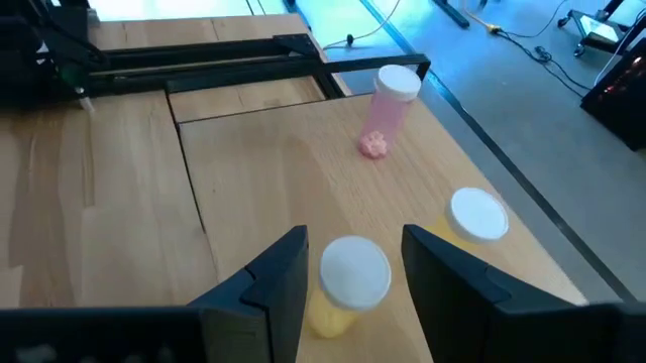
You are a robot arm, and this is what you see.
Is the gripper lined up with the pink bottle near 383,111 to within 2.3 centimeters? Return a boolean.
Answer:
false
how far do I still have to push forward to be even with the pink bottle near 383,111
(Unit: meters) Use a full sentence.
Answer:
The forward distance from the fingertips along the approach axis to the pink bottle near 383,111 is 0.111 meters.
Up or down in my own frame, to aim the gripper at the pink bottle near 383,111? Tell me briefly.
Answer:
You'd move up.
